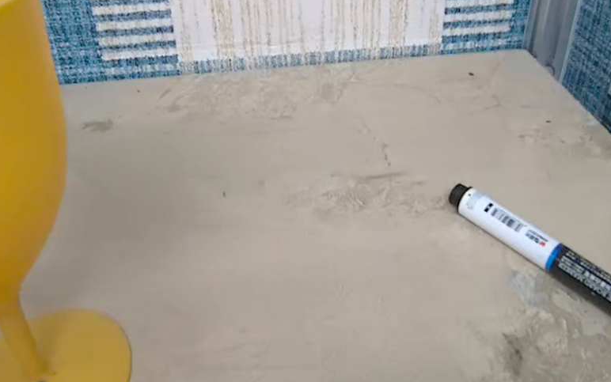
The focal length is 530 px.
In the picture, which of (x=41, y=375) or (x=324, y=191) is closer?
(x=41, y=375)

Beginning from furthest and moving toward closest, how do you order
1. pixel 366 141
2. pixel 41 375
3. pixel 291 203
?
1. pixel 366 141
2. pixel 291 203
3. pixel 41 375

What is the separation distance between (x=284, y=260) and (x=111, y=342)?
0.093 m

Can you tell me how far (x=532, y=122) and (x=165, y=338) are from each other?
291 mm

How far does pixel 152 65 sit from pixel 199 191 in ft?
0.678

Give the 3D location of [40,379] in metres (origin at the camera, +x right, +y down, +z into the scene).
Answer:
(-0.116, 0.075, 0.246)

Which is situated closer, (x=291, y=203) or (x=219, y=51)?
(x=291, y=203)

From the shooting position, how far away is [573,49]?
0.492 m

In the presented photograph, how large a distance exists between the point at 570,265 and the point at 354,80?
0.765 feet

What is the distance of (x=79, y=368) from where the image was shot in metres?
0.250

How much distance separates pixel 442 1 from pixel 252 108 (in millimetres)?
216

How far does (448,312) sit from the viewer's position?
0.270 metres

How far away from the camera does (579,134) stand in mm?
378

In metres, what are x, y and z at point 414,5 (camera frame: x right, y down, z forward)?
(0.104, -0.166, 0.491)

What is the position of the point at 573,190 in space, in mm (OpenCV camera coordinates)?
(168, -2, 334)

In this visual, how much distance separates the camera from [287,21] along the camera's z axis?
0.489 metres

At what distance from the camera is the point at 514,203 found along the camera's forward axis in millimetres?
325

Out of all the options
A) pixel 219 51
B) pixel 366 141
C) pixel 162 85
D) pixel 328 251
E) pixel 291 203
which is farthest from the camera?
pixel 219 51

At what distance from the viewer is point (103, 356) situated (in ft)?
0.836

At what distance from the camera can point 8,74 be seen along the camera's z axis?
141mm

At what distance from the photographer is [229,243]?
308 millimetres

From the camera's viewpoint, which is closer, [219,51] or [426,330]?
[426,330]

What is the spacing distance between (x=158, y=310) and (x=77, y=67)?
304 millimetres
